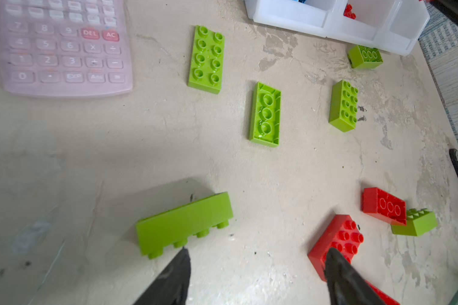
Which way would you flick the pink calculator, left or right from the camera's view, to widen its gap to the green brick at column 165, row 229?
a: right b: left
b
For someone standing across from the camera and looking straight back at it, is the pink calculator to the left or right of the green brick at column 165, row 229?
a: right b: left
a
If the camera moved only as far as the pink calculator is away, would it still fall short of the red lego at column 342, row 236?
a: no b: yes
b
